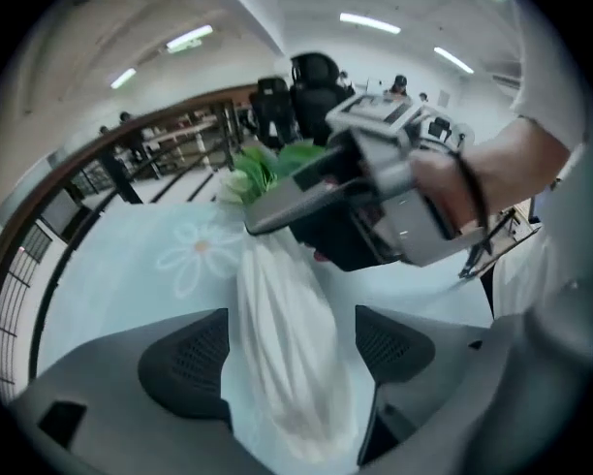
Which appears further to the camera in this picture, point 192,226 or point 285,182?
point 192,226

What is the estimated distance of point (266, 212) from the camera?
0.443 ft

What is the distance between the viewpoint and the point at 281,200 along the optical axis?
130 mm

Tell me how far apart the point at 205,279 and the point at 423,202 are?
25.7 cm

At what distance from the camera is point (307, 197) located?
4.80 inches

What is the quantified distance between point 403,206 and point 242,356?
0.21m

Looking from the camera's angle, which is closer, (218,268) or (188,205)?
(218,268)

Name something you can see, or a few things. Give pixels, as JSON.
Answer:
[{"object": "dark railing", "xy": [118, 177]}]

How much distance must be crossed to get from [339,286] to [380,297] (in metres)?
0.06

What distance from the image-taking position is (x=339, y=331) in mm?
149

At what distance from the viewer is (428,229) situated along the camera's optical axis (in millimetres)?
93

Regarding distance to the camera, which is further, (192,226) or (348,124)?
(192,226)

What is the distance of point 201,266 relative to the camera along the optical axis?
192 mm

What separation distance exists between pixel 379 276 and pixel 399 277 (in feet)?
0.12

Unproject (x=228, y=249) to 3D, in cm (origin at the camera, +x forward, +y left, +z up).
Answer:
(21.3, 10.5, -1.9)

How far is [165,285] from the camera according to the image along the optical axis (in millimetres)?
166

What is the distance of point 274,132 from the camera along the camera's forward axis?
1614 millimetres

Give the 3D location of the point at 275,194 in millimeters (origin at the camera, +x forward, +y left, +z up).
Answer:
(132, 19, 40)
